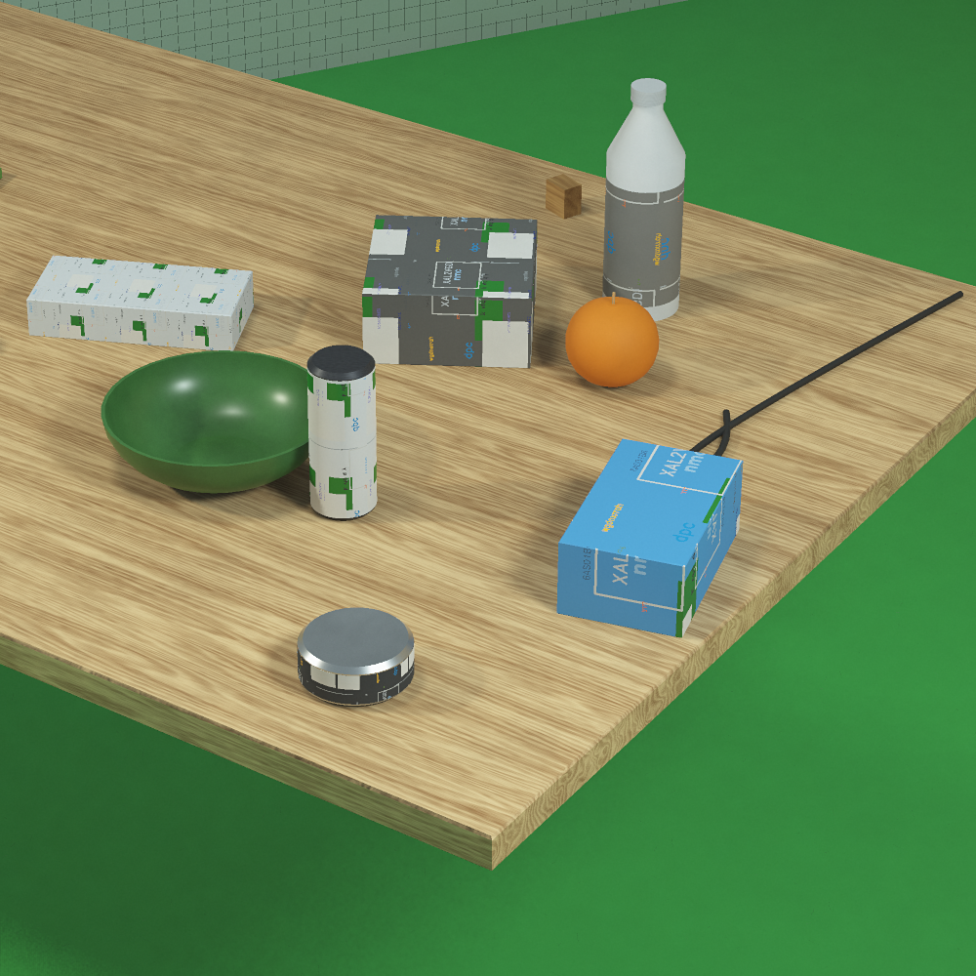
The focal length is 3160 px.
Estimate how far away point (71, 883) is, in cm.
349.2
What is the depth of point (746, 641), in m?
3.91
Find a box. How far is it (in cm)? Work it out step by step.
Pixel: (450, 291)
Edge pixels: (363, 289), (535, 293)
Size in the image = √((535 − 363)² + (293 − 289)²) = 172 px
Real size ≈ 14.6 cm
Depth = focal length × real size / size in the image = 3160 × 14.6 / 172 = 268.2 cm
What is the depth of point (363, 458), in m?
2.47
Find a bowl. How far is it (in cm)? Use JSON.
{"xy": [211, 420], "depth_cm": 261.0}
